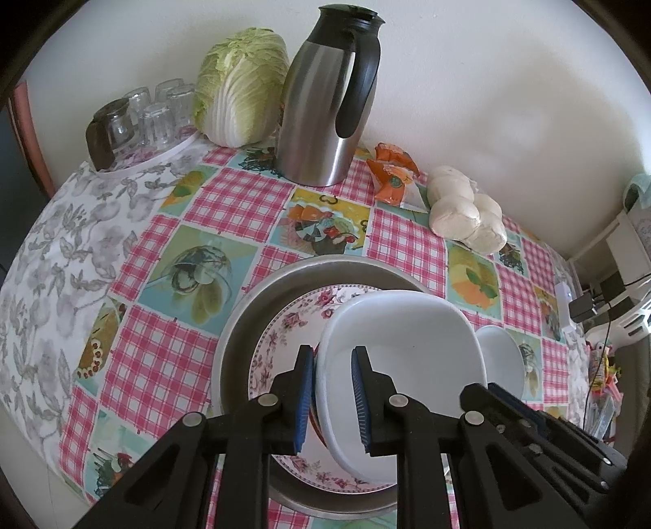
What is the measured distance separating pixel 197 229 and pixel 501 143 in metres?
0.589

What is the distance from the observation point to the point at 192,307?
0.780ft

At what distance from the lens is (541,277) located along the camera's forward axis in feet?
1.363

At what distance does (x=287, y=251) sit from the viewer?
0.294 m

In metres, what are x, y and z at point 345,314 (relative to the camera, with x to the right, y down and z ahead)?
(0.008, 0.015, 0.131)

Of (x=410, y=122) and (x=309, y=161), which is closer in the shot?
(x=309, y=161)

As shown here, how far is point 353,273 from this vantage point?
236 mm

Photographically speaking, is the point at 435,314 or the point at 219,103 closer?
the point at 435,314

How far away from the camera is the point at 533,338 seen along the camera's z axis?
1.077ft

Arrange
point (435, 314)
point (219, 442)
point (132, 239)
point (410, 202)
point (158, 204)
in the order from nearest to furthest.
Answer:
1. point (219, 442)
2. point (435, 314)
3. point (132, 239)
4. point (158, 204)
5. point (410, 202)

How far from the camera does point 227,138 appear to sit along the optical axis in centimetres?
32.3

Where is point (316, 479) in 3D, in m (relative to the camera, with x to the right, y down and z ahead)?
(-0.010, 0.144, 0.145)

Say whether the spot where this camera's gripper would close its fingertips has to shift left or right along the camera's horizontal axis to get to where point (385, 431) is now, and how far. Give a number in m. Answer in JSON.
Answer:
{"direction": "right", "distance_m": 0.018}

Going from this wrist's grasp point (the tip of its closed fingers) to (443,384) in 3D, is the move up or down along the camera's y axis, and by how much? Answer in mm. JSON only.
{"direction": "down", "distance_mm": 31}

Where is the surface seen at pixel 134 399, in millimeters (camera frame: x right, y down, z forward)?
(-199, 115, 177)

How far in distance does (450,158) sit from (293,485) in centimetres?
59.5

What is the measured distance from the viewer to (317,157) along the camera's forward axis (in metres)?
0.318

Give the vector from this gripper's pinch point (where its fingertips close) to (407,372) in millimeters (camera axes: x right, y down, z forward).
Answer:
(54, 25, 29)

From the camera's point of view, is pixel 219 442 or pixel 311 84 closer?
pixel 219 442

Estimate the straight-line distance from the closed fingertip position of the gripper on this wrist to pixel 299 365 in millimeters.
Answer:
30

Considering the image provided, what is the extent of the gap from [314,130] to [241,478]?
13.61 inches

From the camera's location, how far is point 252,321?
0.191 meters

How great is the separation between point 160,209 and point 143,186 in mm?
81

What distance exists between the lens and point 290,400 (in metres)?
0.081

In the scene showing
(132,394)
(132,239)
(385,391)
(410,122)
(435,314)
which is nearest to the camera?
(385,391)

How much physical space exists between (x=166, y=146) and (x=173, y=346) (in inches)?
14.01

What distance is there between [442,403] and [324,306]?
0.427 ft
